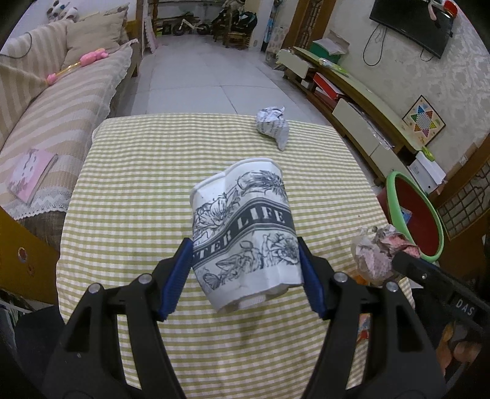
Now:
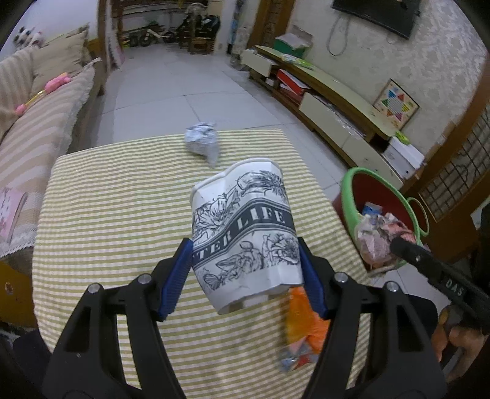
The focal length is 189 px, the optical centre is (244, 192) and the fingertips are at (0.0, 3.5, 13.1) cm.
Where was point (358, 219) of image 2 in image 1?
[400, 219]
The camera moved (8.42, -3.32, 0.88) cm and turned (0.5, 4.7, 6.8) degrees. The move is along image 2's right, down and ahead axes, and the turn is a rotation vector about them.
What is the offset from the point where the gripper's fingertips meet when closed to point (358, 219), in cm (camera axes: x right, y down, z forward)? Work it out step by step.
Match in image 1: (400, 219)
Lens distortion: too large to triangulate
Estimated depth ~ 27.8 cm
Right of the camera ~ 19.5 cm
Down from the camera ~ 4.5 cm
Offset = (right, down, depth) - fingertips = (19.5, 4.5, 27.8) - (0.0, 3.5, 13.1) = (19.5, 1.0, 14.7) cm
Between the fingers? no
